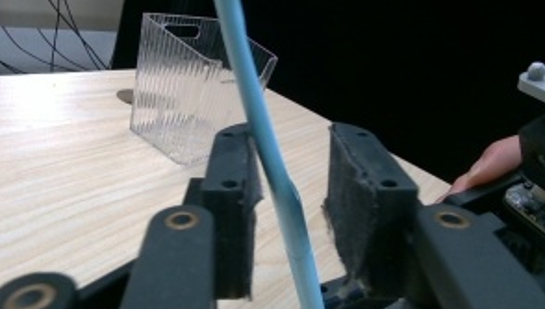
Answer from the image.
(1) Compare the depth of pixel [425, 123] and pixel [164, 100]; which is closer to the camera? Format: JSON
Solution: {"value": "pixel [164, 100]"}
(2) How far away from the viewer does pixel [290, 198] sit in cm? Format: JSON
Solution: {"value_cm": 9.5}
(3) Tell me if pixel [386, 226] is farther away than pixel [8, 143]. Format: JSON
Solution: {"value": false}
(4) I'd like the distance from the camera to pixel [236, 243]. Measure in cm. Format: JSON
Solution: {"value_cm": 7.9}
(5) At what distance from the camera does pixel [73, 4] appear in cm? Format: JSON
Solution: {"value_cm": 145.5}
